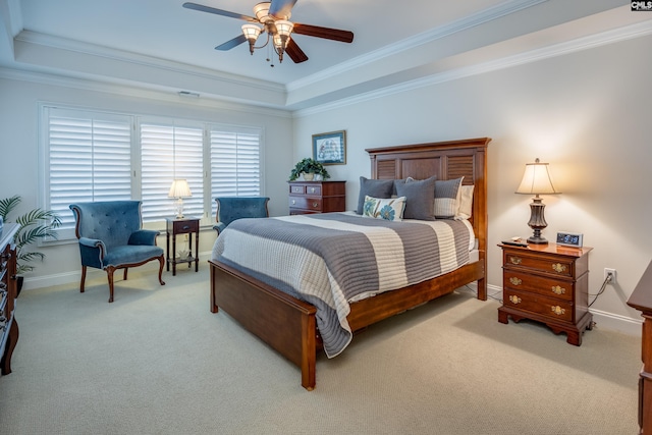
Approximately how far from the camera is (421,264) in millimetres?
2873

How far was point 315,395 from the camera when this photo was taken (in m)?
2.06

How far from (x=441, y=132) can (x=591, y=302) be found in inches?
88.1

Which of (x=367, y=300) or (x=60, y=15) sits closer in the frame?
(x=367, y=300)

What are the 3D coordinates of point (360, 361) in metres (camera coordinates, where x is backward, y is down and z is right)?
(-2.45, 0.99, 0.24)

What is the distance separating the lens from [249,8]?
3074 mm

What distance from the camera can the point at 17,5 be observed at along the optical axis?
2.99 m

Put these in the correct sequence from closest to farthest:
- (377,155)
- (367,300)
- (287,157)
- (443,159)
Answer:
(367,300)
(443,159)
(377,155)
(287,157)

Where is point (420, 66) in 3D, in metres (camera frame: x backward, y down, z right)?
(-3.75, -1.60, 1.00)

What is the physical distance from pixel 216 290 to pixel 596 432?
2.86m

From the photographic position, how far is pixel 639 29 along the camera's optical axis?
8.98ft

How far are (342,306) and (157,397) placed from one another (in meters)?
1.19

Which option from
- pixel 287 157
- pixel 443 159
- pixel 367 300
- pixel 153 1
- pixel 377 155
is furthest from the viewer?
pixel 287 157

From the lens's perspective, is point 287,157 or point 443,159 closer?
point 443,159

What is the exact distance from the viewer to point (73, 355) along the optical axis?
2.54 meters

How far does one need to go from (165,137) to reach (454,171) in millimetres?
3899

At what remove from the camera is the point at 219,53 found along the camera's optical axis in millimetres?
4145

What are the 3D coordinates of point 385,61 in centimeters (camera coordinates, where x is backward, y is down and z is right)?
(-405, -178, 68)

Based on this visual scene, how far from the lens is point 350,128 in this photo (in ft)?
17.3

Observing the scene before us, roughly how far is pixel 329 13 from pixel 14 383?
357 centimetres

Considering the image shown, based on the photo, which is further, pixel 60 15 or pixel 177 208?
pixel 177 208

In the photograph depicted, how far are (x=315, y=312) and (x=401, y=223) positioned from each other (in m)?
1.38

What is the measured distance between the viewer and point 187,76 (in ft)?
15.3
